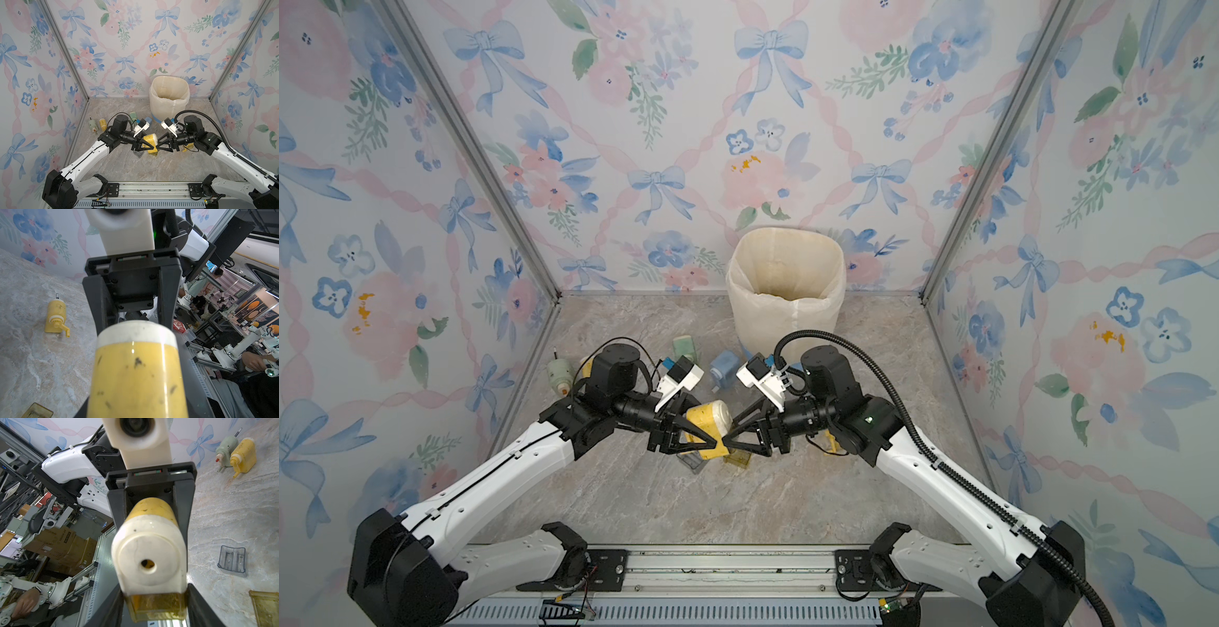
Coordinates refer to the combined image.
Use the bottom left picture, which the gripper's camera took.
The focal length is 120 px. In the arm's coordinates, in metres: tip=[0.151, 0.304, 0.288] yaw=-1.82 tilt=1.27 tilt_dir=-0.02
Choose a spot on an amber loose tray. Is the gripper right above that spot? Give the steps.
Amber loose tray: at (268, 608)
Spot straight below the gripper: (157, 589)
Offset right in the image ≈ 0.078 m
Offset up in the image ≈ 0.016 m, after correcting for the viewing angle (in raw pixels, the point is below the landing spot)
Image right, in the arm's axes = (cos(yaw), sin(yaw)) = (cos(-1.82), sin(-1.82)) = (-0.247, -0.969)
Image up, in the arm's axes = (-sin(yaw), cos(yaw)) = (0.969, -0.247)
Move = offset right × image right + offset up × image up = 0.078 × (-0.247, -0.969) + 0.016 × (0.969, -0.247) = (-0.004, -0.080) m
Goal = tip + move = (0.151, 0.304) + (-0.004, -0.080) = (0.147, 0.224) m
Length of the move = √((-0.004)² + (-0.080)²) = 0.080 m
Lined up (within 0.02 m)? 0.080 ≥ 0.02, so no
